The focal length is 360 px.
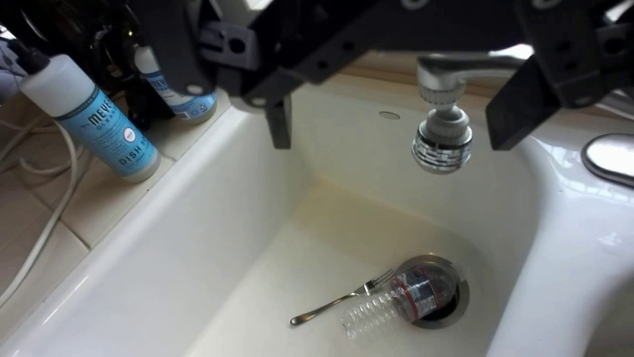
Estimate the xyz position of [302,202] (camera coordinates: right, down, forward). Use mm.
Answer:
(-18, 24, 391)

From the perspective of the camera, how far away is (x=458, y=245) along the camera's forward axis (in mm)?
328

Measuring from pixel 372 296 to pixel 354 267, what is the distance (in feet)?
0.105

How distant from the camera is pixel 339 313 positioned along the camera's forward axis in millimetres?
314

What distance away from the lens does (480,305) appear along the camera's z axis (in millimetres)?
296

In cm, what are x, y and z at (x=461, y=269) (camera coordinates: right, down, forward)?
(12.4, 7.7, 31.5)

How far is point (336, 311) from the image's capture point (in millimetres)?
315

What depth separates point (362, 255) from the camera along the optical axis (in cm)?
34.1

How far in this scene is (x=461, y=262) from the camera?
319 millimetres

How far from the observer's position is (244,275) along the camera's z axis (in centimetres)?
35.2

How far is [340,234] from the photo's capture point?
359mm
